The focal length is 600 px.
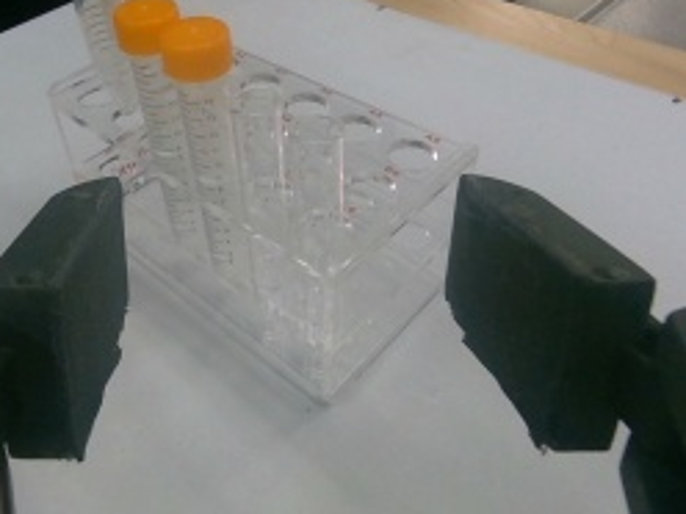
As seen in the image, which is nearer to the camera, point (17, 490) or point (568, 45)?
point (17, 490)

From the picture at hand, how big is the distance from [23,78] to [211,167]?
252 mm

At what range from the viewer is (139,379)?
0.737 feet

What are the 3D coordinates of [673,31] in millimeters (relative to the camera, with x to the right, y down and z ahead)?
(949, -660, 1884)

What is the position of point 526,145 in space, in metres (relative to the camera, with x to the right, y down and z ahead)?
(0.096, -0.060, 0.335)

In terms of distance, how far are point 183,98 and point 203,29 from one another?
0.021m

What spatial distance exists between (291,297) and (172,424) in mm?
67

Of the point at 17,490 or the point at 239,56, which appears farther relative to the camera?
the point at 239,56

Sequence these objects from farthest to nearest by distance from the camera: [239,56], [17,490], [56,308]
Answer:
[239,56] → [17,490] → [56,308]

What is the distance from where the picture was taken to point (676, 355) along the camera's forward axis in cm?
7.4

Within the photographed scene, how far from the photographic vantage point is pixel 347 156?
0.213m

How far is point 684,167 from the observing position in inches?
12.88

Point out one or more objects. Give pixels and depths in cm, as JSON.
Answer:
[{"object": "orange-capped tubes", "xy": [197, 48], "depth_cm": 16.2}, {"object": "rack", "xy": [380, 239], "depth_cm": 18.5}]

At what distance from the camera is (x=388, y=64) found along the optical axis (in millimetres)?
388

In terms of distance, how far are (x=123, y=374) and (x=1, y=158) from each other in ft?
0.555

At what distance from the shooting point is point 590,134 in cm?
34.4

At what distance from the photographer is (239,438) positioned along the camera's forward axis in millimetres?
213

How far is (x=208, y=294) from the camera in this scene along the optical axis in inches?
9.68
